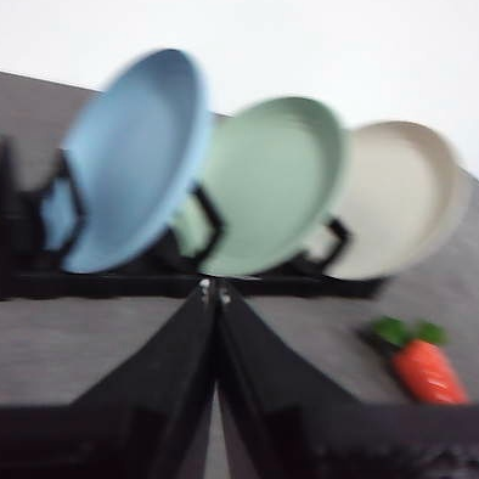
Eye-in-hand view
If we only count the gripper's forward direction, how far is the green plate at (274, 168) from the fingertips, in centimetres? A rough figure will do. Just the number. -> 40
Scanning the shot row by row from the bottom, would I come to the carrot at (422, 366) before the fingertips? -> Yep.
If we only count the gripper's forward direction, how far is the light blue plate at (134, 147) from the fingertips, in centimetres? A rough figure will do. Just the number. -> 34
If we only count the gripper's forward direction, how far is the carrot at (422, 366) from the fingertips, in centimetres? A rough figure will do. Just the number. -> 29
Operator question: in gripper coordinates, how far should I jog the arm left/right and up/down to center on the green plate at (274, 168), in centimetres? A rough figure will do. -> right: 6 / down: 10
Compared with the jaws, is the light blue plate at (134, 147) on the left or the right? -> left
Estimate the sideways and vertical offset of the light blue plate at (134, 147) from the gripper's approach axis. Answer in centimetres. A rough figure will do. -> left: 7 / down: 6
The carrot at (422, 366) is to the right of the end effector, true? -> Yep.
